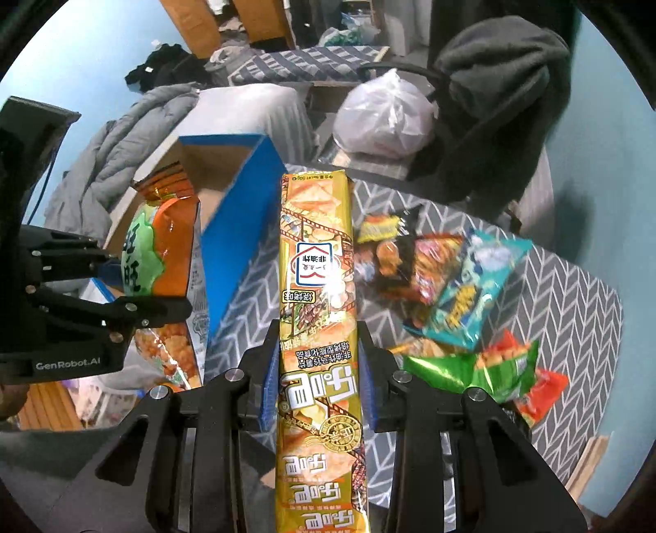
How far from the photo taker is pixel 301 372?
0.10 metres

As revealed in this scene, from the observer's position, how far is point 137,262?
0.12 m

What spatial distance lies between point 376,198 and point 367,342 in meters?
0.29

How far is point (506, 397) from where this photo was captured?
0.510 ft

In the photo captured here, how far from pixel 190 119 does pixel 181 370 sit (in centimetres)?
148.3

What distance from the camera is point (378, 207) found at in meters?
0.35

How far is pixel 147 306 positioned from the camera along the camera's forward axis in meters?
0.12

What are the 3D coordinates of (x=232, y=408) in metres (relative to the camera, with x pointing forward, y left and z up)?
(0.065, 0.026, -0.044)

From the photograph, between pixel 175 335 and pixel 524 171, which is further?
pixel 524 171

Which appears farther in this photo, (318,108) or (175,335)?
(318,108)

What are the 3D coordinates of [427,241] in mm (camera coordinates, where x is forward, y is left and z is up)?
(258, -119, 27)

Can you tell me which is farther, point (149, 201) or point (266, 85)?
point (266, 85)

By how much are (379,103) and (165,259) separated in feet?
2.02

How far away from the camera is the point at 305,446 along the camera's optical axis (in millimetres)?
87

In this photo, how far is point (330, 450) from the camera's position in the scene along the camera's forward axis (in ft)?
0.28

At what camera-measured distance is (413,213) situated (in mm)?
274

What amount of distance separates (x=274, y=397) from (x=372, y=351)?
4.2 centimetres

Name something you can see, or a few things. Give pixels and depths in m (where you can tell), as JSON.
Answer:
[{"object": "long yellow pack", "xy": [315, 262], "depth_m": 0.122}, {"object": "table", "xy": [574, 295]}]
